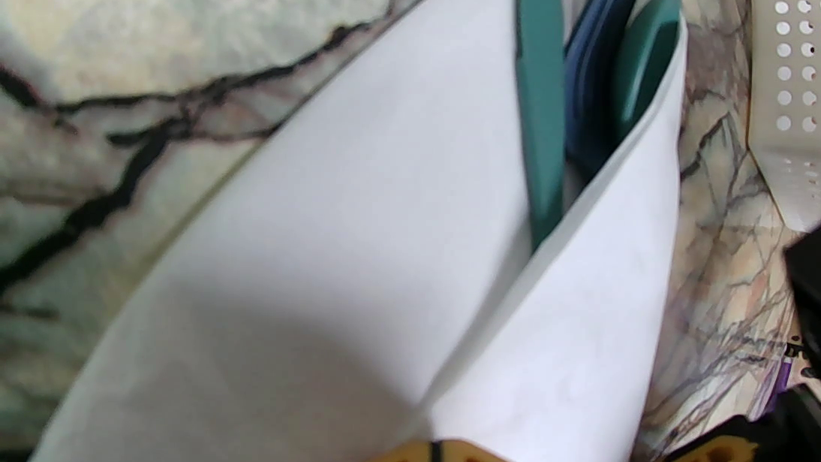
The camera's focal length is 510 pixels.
**Question:** Would cropping away the left half of this picture keep the dark green utensils seen at x=541, y=89 in view? Answer in JSON.
**Answer:** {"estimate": "yes"}

**Question:** Where should a text box go to avoid covering the dark green utensils seen at x=541, y=89, right or left? Answer in JSON.
**Answer:** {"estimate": "left"}

